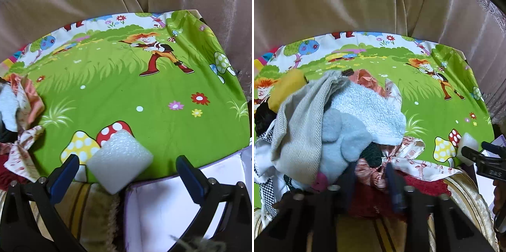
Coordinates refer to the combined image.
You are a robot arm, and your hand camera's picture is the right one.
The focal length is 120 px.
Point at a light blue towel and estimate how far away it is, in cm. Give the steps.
Location: (372, 112)
Opposite edges: (342, 90), (402, 137)
Apparent size = sqrt((402 - 342)**2 + (137 - 90)**2) = 76 px
Real size ~ 10.1 cm
Distance = focal length * real size / apparent size = 120 * 10.1 / 76 = 15.9 cm
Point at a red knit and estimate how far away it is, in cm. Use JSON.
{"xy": [423, 185], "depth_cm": 11.4}
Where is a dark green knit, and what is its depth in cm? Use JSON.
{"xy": [372, 155], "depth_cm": 13.7}
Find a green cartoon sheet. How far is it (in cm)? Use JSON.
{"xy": [431, 108], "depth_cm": 25.9}
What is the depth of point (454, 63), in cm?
34.2
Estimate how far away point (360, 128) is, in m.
0.127
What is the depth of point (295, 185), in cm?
12.7
